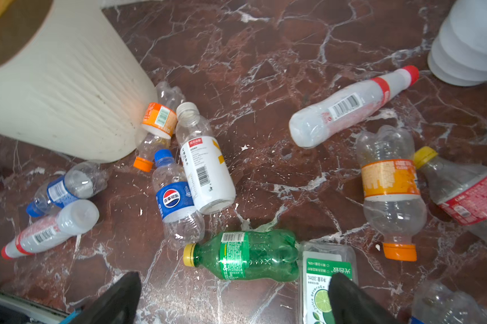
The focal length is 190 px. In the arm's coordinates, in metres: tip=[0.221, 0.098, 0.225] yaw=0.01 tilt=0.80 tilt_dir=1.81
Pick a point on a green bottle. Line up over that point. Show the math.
Green bottle: at (249, 255)
Where the gripper would land: (261, 254)
Gap right in the image ≈ -0.016 m
Gap up in the image ≈ -0.001 m
Image right, in the arm's axes = (cos(yaw), sin(yaw)) = (cos(0.01), sin(0.01)) = (1.000, 0.010)
Image up, in the arm's axes = (-sin(yaw), cos(yaw)) = (-0.010, 1.000)
Move = gap right * image right + gap up * image up = -0.016 * (1.000, 0.010) + (-0.001) * (-0.010, 1.000) = (-0.016, -0.001) m
Goal = tip + move = (0.221, 0.098) + (-0.016, -0.001) = (0.205, 0.097) m
Length of the move = sqrt((-0.016)^2 + (-0.001)^2) = 0.016 m
Lined up before the move (within 0.02 m)? 0.016 < 0.02, so yes
